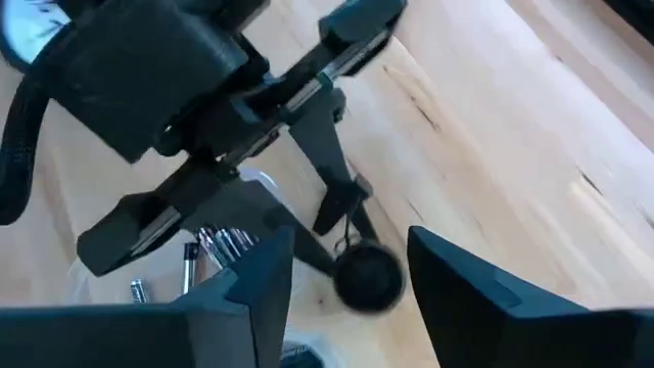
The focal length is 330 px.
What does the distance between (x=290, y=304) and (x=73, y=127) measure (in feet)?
0.808

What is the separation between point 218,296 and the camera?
63 millimetres

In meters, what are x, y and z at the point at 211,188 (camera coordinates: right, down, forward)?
(-0.049, 0.002, 0.143)

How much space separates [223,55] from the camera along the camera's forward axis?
0.365ft

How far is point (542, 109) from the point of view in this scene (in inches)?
9.14

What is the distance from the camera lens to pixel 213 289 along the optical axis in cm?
6.6

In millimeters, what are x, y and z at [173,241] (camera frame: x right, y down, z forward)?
(-114, 42, 249)

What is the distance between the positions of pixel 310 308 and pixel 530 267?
143 mm

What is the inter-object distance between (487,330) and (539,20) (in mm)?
273

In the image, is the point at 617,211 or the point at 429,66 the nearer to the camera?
the point at 617,211

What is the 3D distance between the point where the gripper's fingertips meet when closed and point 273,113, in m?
0.071

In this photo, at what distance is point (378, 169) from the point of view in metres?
0.240

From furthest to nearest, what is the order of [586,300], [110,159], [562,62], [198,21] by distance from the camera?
[110,159] → [562,62] → [586,300] → [198,21]

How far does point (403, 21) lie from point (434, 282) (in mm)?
243

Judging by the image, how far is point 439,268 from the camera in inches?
3.23

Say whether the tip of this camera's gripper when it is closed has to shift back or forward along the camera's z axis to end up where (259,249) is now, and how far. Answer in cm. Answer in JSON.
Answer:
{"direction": "back", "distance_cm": 2.2}

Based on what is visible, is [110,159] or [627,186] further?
[110,159]

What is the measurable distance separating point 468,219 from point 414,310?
69 millimetres

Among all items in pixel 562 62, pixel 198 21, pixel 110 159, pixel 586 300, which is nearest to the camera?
pixel 198 21

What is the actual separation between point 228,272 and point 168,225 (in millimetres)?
86

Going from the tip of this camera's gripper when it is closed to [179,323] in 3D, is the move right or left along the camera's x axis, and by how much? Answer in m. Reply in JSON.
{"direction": "left", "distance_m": 0.027}

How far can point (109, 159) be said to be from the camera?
10.87 inches

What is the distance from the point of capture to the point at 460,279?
2.84 inches

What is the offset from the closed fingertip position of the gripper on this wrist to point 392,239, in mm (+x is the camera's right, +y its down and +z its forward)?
(34, 18, 116)

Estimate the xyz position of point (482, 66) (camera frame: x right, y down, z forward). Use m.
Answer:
(0.117, -0.088, 0.247)

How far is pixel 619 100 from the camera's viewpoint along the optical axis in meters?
0.225

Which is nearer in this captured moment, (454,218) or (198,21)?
(198,21)
